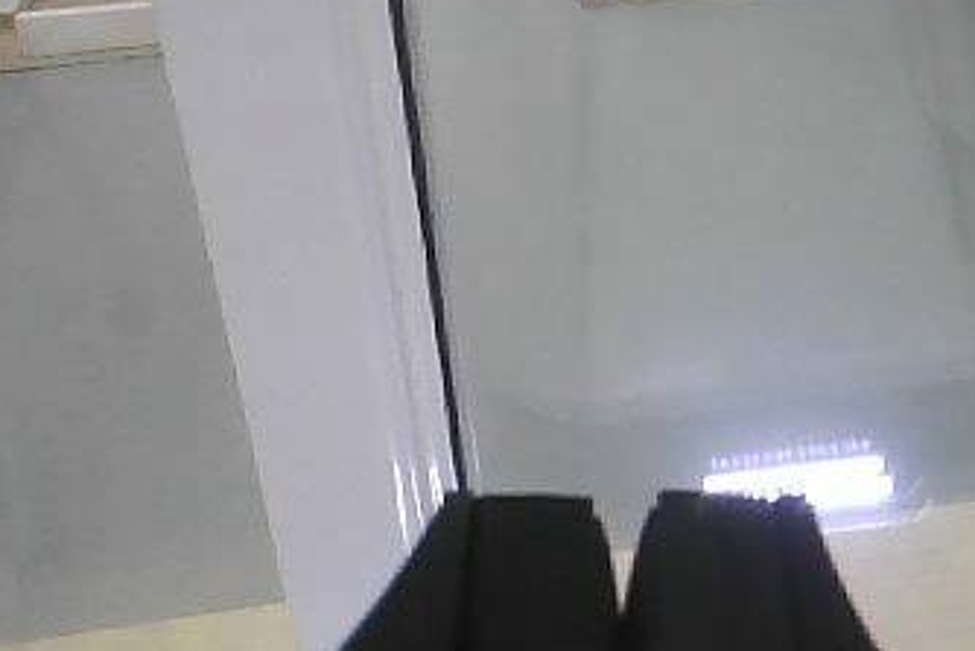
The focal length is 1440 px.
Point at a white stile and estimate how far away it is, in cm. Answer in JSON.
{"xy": [270, 173], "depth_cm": 52.5}
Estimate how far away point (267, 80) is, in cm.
50.7
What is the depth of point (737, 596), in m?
0.097
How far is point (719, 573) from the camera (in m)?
0.098
